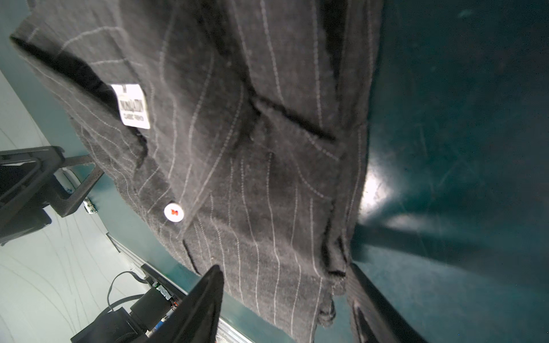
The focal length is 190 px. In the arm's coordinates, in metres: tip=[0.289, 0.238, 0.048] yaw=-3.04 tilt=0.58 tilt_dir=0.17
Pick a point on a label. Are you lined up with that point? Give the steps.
Label: pixel (132, 104)
Going straight down, the gripper lands at: (286, 259)
Error right in the image ≈ -0.088 m
Error up in the image ≈ 0.067 m
Image right, in the arm's axes = (cos(yaw), sin(yaw)) = (cos(-3.04), sin(-3.04)) = (-0.995, -0.101)
Image up, in the arm's axes = (-sin(yaw), cos(yaw)) = (0.101, -0.995)
Move = error right × image right + error up × image up = -0.088 × (-0.995, -0.101) + 0.067 × (0.101, -0.995) = (0.094, -0.058) m
New position = tip + move = (0.289, 0.238) + (0.094, -0.058) = (0.383, 0.180) m
Length of the move = √(0.094² + (-0.058)²) = 0.110 m
Lined up (within 0.02 m)? 0.110 ≥ 0.02, so no
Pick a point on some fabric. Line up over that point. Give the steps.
Fabric: pixel (250, 149)
Going straight down, the gripper lands at: (286, 259)
Error right in the image ≈ -0.020 m
Error up in the image ≈ 0.054 m
Image right, in the arm's axes = (cos(yaw), sin(yaw)) = (cos(-3.04), sin(-3.04)) = (-0.995, -0.101)
Image up, in the arm's axes = (-sin(yaw), cos(yaw)) = (0.101, -0.995)
Move = error right × image right + error up × image up = -0.020 × (-0.995, -0.101) + 0.054 × (0.101, -0.995) = (0.025, -0.052) m
New position = tip + move = (0.289, 0.238) + (0.025, -0.052) = (0.314, 0.186) m
Length of the move = √(0.025² + (-0.052)²) = 0.058 m
Lined up before moving (within 0.02 m)? 0.058 ≥ 0.02, so no
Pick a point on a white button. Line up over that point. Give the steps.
White button: pixel (174, 213)
Going straight down, the gripper lands at: (286, 259)
Error right in the image ≈ -0.079 m
Error up in the image ≈ 0.001 m
Image right, in the arm's axes = (cos(yaw), sin(yaw)) = (cos(-3.04), sin(-3.04)) = (-0.995, -0.101)
Image up, in the arm's axes = (-sin(yaw), cos(yaw)) = (0.101, -0.995)
Move = error right × image right + error up × image up = -0.079 × (-0.995, -0.101) + 0.001 × (0.101, -0.995) = (0.079, 0.007) m
New position = tip + move = (0.289, 0.238) + (0.079, 0.007) = (0.368, 0.245) m
Length of the move = √(0.079² + 0.007²) = 0.079 m
Lined up before moving (within 0.02 m)? 0.079 ≥ 0.02, so no
